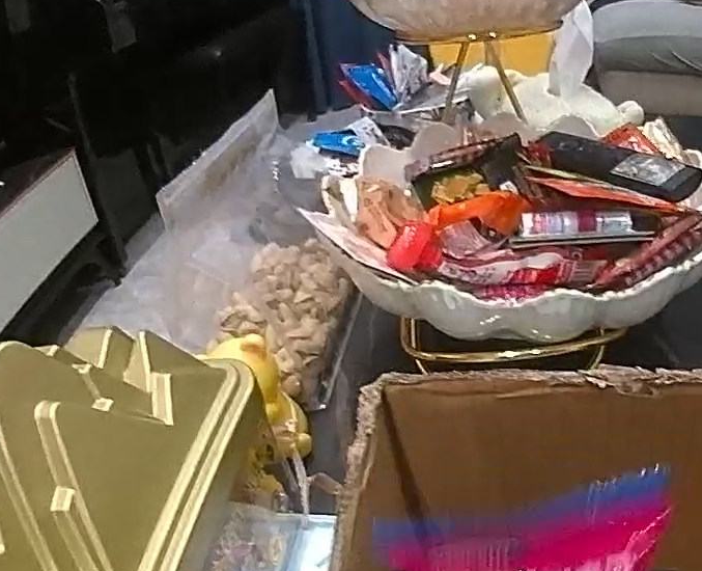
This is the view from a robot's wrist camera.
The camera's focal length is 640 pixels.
[INFO] camera range to pixel x=456, y=402: 0.206m
[INFO] distance from pixel x=189, y=489 to pixel x=456, y=402: 0.125m
[INFO] camera-to-pixel x=288, y=228 distance: 0.489m
[INFO] pixel x=78, y=243 vs pixel x=286, y=528 nearer: pixel x=286, y=528
[INFO] 3D dist pixel x=286, y=528 to pixel x=250, y=30: 1.925m
[INFO] camera-to-pixel x=495, y=257 distance: 0.365m
[INFO] pixel x=288, y=228 / pixel x=78, y=243 distance: 1.199m
